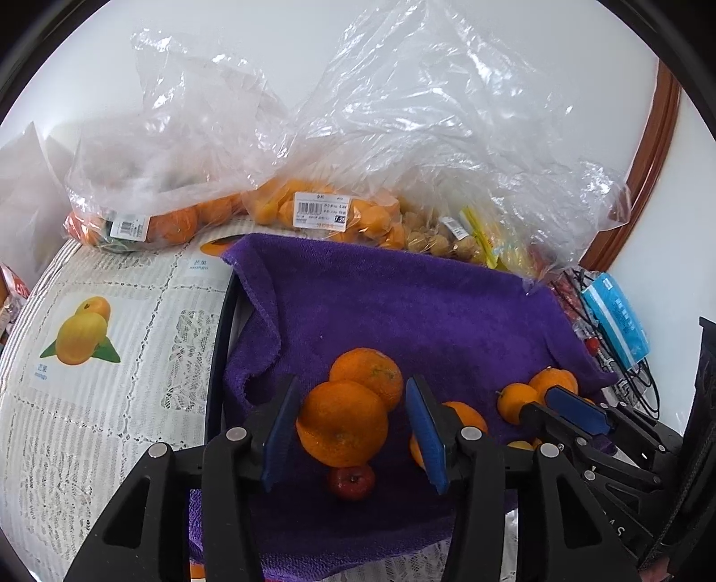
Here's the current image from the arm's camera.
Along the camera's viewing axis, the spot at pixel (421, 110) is 0.105m out.
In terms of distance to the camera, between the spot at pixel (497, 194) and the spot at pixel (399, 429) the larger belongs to the spot at pixel (497, 194).
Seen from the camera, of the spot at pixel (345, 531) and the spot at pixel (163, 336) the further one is the spot at pixel (163, 336).
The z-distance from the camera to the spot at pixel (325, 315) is 0.202m.
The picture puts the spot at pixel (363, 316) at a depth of 0.212m.
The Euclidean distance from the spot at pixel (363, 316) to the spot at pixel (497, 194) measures 0.173m.
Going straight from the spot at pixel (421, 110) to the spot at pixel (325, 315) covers 0.150m.
